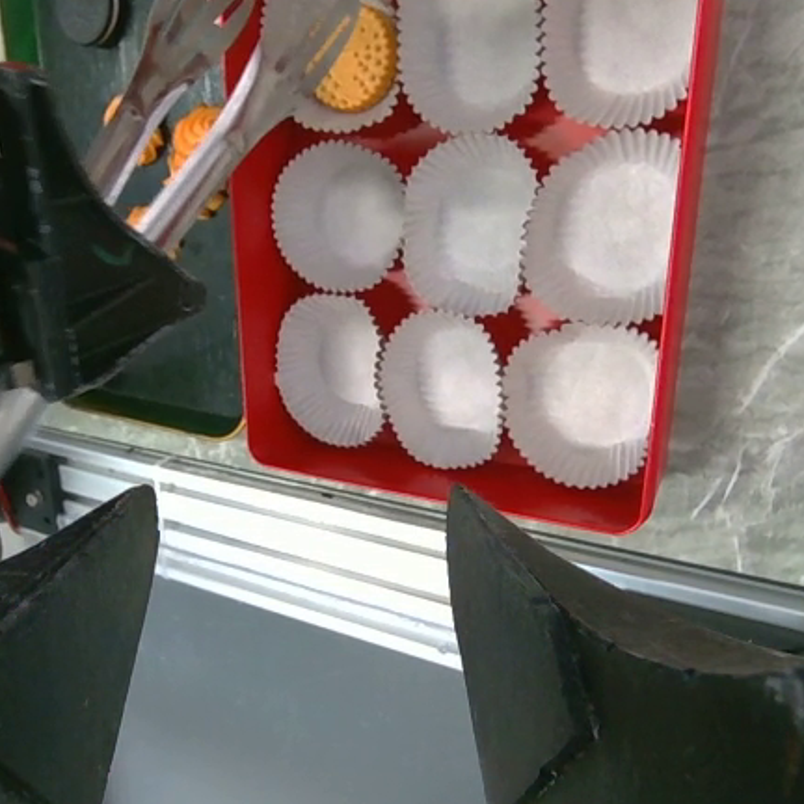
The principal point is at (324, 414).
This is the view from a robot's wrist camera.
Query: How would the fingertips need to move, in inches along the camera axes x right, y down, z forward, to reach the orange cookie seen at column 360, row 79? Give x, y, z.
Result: (0.9, -7.1, 7.9)
